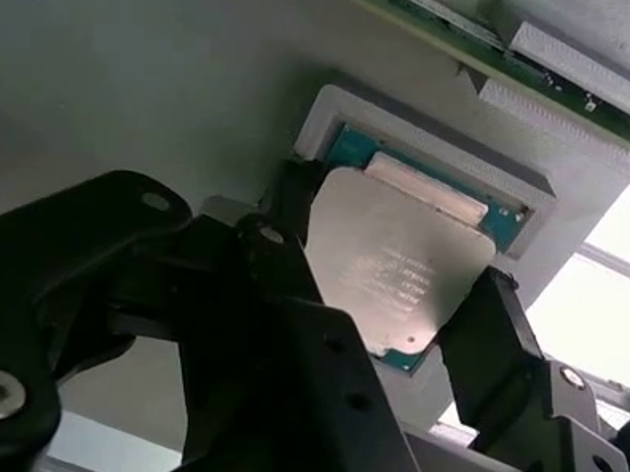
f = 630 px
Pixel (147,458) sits 22 cm from the camera.
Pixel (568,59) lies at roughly 11 cm from the camera.
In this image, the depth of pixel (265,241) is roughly 11 cm.
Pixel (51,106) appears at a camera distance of 15 cm.
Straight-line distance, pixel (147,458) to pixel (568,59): 18 cm.
